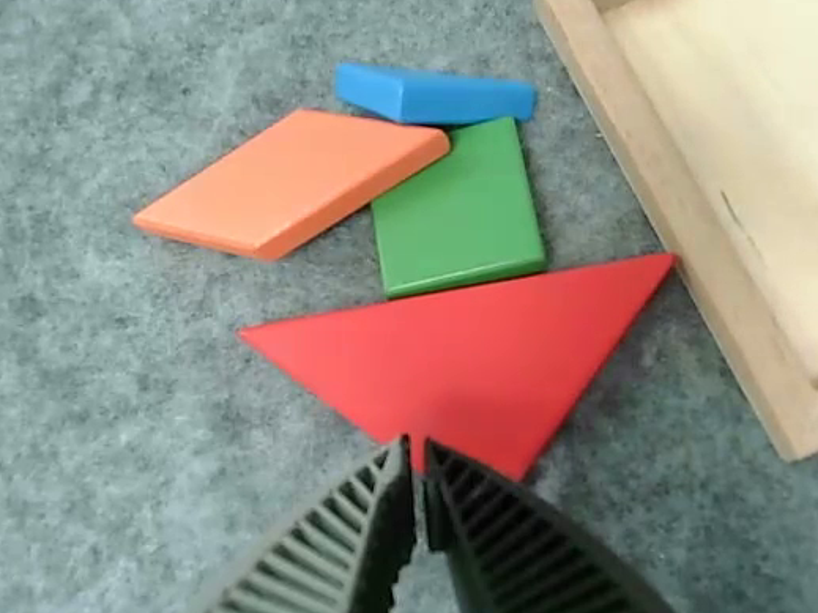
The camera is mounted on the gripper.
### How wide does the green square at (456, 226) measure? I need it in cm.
About 3.6 centimeters

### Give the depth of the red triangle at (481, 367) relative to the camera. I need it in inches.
About 5.9 inches

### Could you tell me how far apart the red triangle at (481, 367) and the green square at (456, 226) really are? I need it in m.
About 0.034 meters

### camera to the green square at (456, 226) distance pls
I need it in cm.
About 16.0 centimeters

